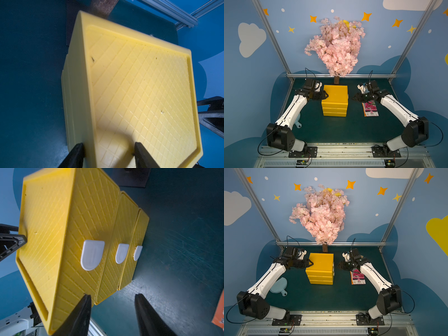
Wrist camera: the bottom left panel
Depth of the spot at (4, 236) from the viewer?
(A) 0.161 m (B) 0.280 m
A
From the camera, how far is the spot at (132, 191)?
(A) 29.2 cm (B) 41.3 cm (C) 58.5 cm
A
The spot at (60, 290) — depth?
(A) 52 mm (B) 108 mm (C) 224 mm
B
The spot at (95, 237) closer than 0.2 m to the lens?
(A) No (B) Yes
B
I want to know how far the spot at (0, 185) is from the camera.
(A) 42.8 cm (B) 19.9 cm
A
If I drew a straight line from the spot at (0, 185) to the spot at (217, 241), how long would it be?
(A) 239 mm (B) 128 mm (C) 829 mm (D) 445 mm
C
